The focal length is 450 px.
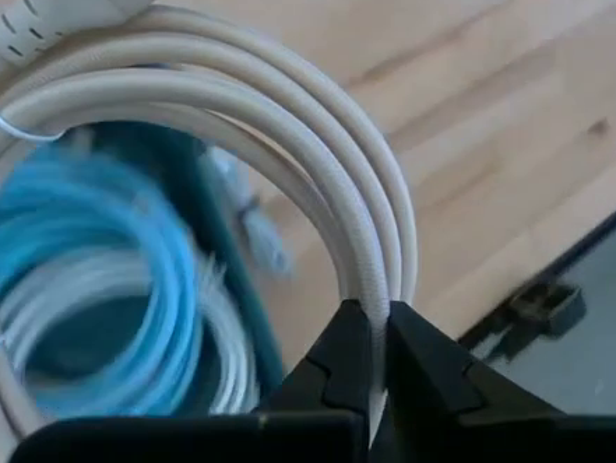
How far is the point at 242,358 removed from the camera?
0.857ft

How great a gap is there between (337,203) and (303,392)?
47 mm

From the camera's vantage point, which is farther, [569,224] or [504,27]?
[569,224]

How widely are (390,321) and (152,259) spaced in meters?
0.155

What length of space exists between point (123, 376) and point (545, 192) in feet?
1.255

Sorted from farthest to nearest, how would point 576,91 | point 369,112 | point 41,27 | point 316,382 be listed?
point 576,91
point 369,112
point 41,27
point 316,382

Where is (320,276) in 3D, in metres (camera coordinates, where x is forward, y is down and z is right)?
(0.342, 0.034, 0.010)

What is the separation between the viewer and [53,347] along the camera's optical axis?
239 millimetres

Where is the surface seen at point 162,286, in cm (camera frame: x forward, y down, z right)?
(21.8, 2.6, -6.9)

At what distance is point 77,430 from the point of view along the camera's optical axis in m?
0.036

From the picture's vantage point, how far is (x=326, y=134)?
0.333ft

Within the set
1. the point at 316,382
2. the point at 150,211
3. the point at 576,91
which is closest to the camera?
the point at 316,382

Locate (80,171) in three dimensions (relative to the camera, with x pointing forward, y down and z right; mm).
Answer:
(229, -30, -112)

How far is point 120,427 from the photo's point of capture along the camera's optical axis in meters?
0.036

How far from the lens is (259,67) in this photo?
100mm

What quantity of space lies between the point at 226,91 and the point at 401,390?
70 mm

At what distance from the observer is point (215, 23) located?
10.2cm

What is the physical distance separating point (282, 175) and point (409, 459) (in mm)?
65

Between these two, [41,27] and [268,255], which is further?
[268,255]

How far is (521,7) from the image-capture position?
38.8 centimetres

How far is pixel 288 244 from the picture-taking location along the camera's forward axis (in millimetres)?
332

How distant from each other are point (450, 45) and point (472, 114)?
0.059m
